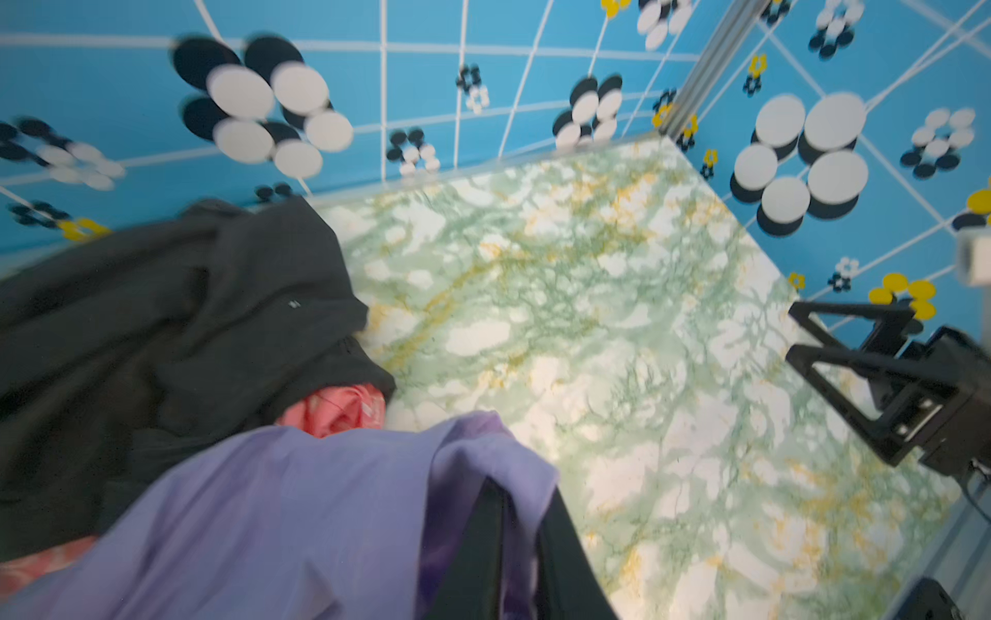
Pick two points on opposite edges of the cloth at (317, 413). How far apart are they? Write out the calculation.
True span: about 9.2 cm
Edges: (277, 420), (385, 403)
Apparent span = sqrt((385 - 277)^2 + (420 - 403)^2) = 109 px
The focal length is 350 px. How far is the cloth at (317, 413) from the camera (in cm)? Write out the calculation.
Depth = focal length * true span / apparent span = 350 * 9.2 / 109 = 29.5 cm
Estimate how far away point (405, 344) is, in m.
0.42
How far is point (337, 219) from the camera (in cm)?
47.8
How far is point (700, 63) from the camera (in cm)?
67.6
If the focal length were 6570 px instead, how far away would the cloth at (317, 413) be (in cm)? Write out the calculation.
Depth = focal length * true span / apparent span = 6570 * 9.2 / 109 = 554.5 cm
